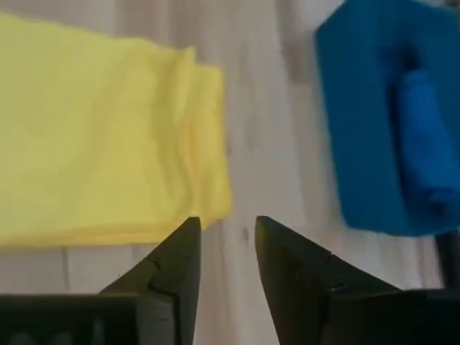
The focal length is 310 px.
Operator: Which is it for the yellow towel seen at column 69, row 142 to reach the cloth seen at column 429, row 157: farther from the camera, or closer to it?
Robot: farther
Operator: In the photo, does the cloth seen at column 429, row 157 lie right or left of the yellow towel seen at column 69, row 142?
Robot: right
